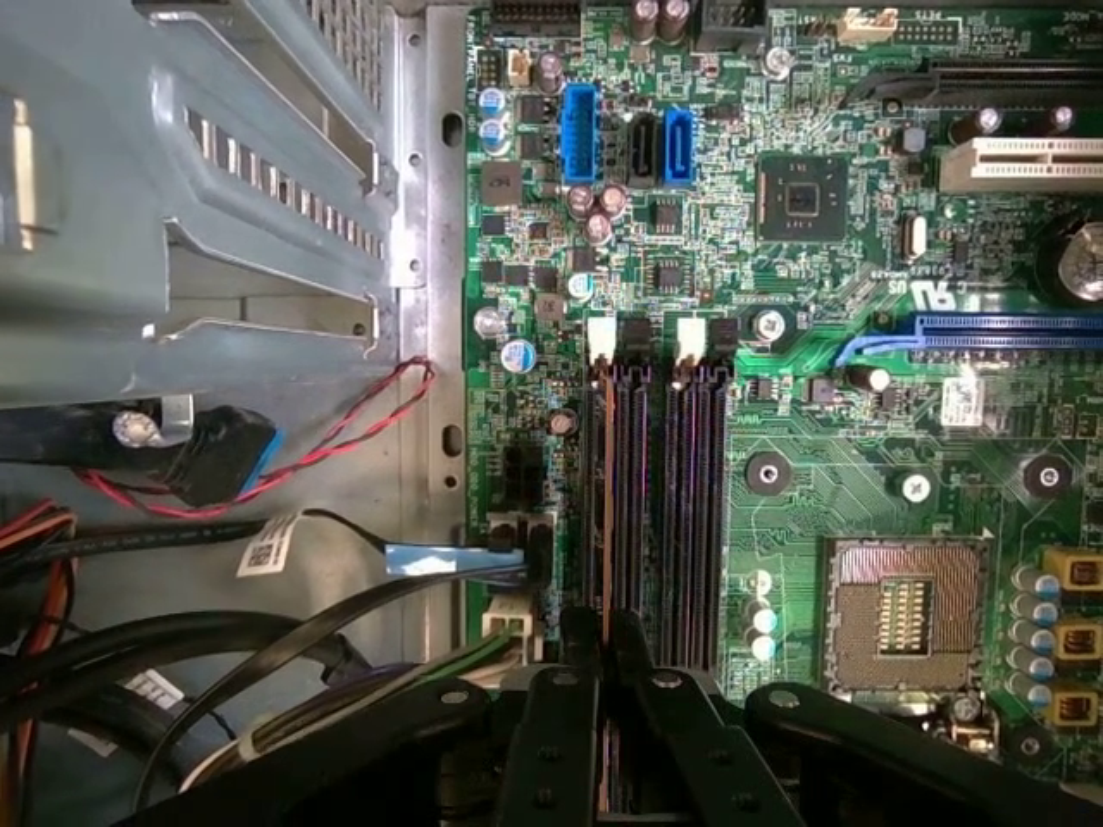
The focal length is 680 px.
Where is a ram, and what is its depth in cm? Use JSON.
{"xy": [600, 498], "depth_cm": 17.3}
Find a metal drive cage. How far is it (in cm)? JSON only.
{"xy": [207, 173], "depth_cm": 8.5}
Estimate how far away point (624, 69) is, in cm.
17.2
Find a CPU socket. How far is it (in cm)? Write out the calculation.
Position in the image: (905, 603)
Edges: (828, 615), (981, 617)
Apparent span = sqrt((981 - 828)**2 + (617 - 615)**2) = 153 px
Physical span ~ 4.1 cm
Distance from the camera = focal length * physical span / apparent span = 680 * 4.1 / 153 = 18.2 cm
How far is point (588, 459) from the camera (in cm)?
17.6
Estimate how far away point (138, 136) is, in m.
0.070
